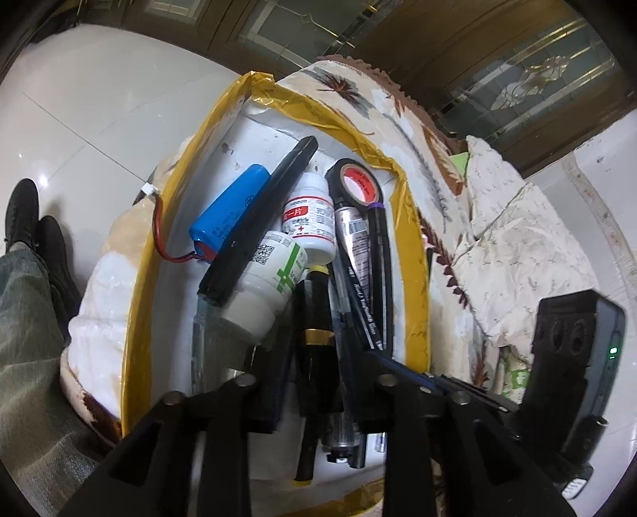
Tell me how wide the small white jar at x=308, y=210 is.
A: 3.2 centimeters B: 7.1 centimeters C: 15.6 centimeters D: 34.1 centimeters
A
